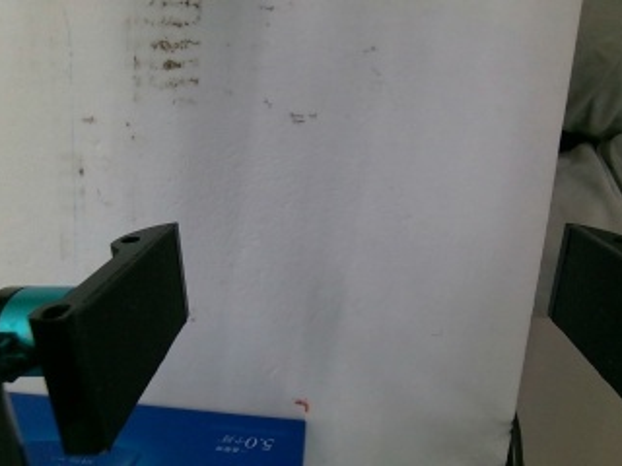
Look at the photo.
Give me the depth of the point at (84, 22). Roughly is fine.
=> 25 cm
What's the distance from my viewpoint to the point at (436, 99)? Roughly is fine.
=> 25 cm
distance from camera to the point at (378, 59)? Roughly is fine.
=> 25 cm
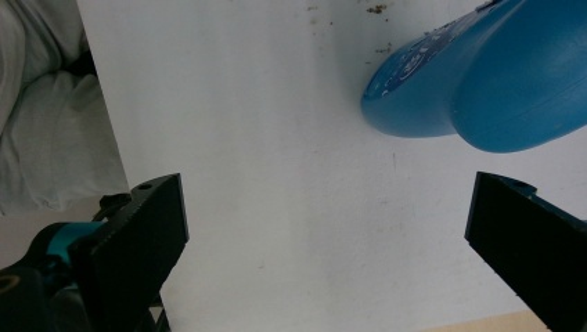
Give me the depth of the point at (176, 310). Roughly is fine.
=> 29 cm
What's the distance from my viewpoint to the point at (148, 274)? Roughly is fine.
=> 8 cm
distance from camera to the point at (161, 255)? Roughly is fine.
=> 8 cm
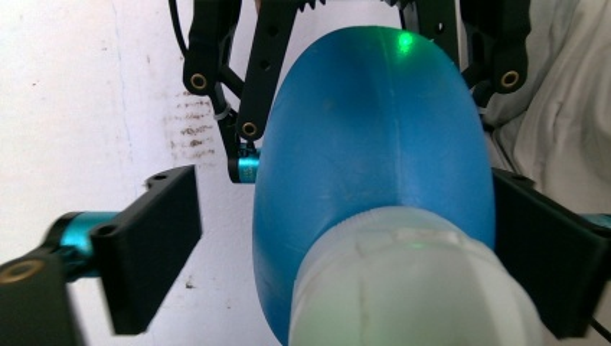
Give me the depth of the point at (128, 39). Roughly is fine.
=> 27 cm
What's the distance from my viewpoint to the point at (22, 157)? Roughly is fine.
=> 28 cm
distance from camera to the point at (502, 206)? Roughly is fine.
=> 9 cm
